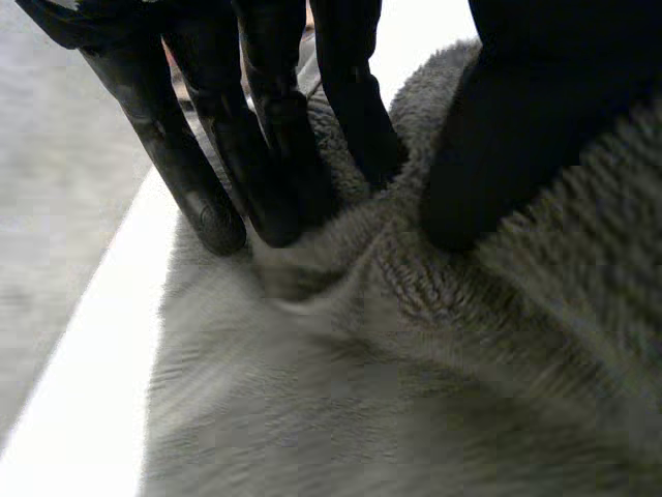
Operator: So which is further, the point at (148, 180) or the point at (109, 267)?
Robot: point at (148, 180)
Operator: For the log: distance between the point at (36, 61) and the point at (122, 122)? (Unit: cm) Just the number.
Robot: 15.3
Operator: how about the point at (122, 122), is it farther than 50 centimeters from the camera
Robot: Yes.
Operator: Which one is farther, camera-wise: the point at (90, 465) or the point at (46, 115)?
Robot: point at (46, 115)
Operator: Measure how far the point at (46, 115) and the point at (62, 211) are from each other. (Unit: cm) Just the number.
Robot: 17.5
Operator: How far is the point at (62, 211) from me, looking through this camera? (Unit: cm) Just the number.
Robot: 62.2
